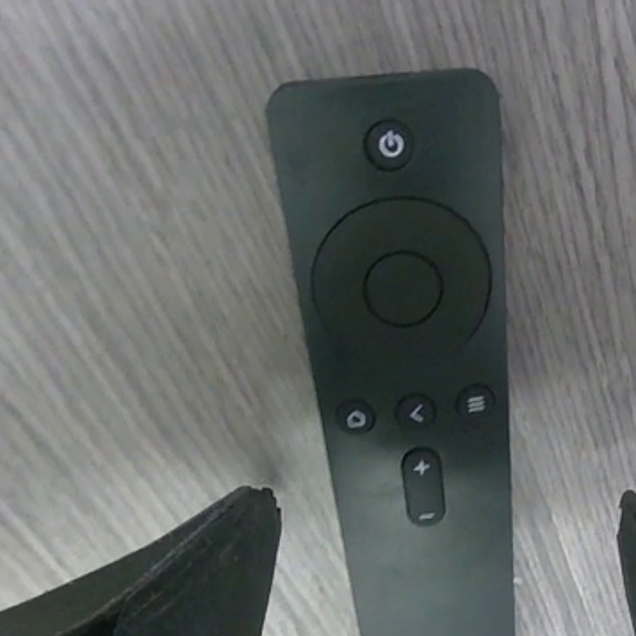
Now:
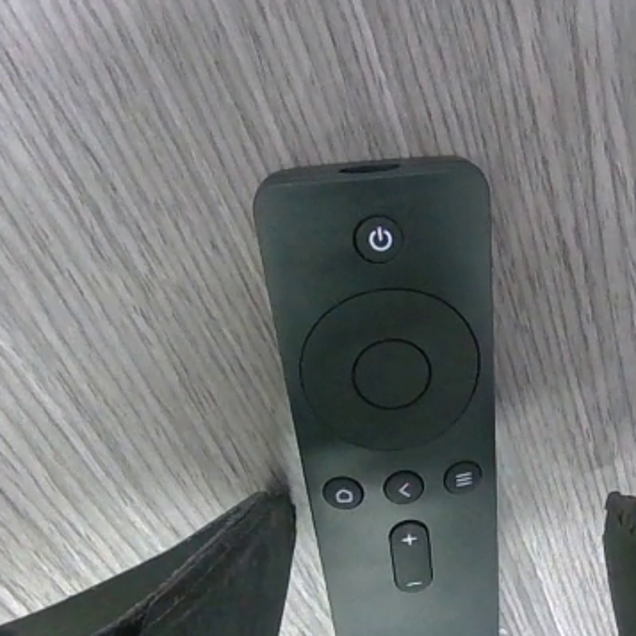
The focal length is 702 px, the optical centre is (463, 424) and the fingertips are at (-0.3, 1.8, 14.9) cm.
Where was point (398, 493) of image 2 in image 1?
[410, 417]
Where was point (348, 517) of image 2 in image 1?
[360, 443]
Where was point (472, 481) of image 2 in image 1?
[485, 407]
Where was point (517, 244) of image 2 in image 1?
[528, 165]
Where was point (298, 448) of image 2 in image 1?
[310, 374]
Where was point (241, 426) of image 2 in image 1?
[254, 352]
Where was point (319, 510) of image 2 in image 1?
[332, 436]
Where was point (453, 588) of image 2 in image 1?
[466, 524]
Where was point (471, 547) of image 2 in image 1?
[483, 480]
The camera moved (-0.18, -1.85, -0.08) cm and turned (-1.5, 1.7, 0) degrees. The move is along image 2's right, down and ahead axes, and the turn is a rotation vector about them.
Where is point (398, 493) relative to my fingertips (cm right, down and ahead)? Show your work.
In image 1: (410, 417)
Lens distortion: small
Corrected for the turn = (410, 417) rotated by (1.5, -1.7, 0) degrees = (389, 399)
Shift in y = 399 - 493 = -94 px
Pixels from centre = 399 - 424 = -25 px
Depth = (focal length * move down - pixels from centre * move ahead) / shift = (702 * (-1.85) - (-25) * (-0.08)) / (-94) = (-1298.7 - 2) / (-94) = -1300.7 / (-94) = 13.8 cm
Right of the camera = (x - centre x) * depth / focal length = (398 - 463) * 13.8 / 702 = -1.3 cm
Down from the camera = (y - centre y) * depth / focal length = (493 - 424) * 13.8 / 702 = 1.4 cm
Offset = (right, down, depth) - fingertips = (-1.3, 1.4, 13.8) - (-0.3, 1.8, 14.9) = (-1.0, -0.4, -1.1) cm
Between the fingers? maybe
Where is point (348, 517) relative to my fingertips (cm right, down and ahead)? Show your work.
In image 1: (360, 443)
Lens distortion: small
Corrected for the turn = (360, 443) rotated by (1.5, -1.7, 0) degrees = (339, 425)
Shift in y = 425 - 517 = -92 px
Pixels from centre = 425 - 424 = 1 px
Depth = (focal length * move down - pixels from centre * move ahead) / shift = (702 * (-1.85) - 1 * (-0.08)) / (-92) = (-1298.7 - (-0.08)) / (-92) = -1298.62 / (-92) = 14.1 cm
Right of the camera = (x - centre x) * depth / focal length = (348 - 463) * 14.1 / 702 = -2.3 cm
Down from the camera = (y - centre y) * depth / focal length = (517 - 424) * 14.1 / 702 = 1.9 cm
Offset = (right, down, depth) - fingertips = (-2.3, 1.9, 14.1) - (-0.3, 1.8, 14.9) = (-2.0, 0.1, -0.8) cm
Between the fingers? yes
